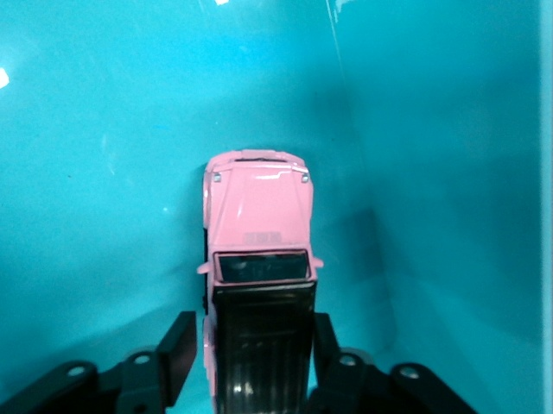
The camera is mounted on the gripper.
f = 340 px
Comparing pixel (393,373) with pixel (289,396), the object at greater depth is pixel (289,396).
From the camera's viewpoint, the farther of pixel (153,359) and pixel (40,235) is pixel (40,235).
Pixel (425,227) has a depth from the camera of 16 cm.
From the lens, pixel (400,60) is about 14 cm away.
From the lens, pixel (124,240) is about 15 cm away.
